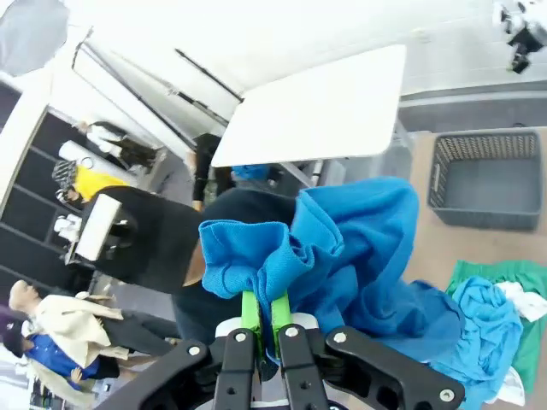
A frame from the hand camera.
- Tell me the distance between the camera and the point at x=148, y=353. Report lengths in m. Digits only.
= 2.07
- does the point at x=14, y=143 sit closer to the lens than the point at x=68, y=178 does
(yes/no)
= no
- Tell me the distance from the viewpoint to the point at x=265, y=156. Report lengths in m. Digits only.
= 1.50
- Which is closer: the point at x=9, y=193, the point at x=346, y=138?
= point at x=346, y=138
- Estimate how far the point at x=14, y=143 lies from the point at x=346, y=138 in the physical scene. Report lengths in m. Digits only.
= 6.63
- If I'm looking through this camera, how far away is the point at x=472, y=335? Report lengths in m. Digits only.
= 0.51
